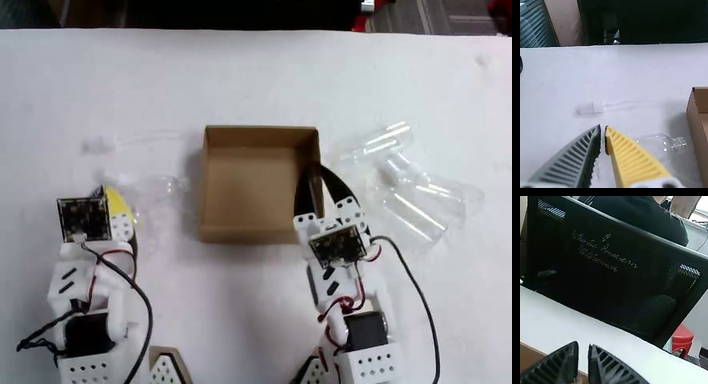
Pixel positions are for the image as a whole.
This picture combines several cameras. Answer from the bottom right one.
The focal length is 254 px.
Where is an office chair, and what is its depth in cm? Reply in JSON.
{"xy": [622, 280], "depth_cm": 58.8}
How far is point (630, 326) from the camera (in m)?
0.644
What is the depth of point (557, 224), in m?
0.579
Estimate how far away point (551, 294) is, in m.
0.674
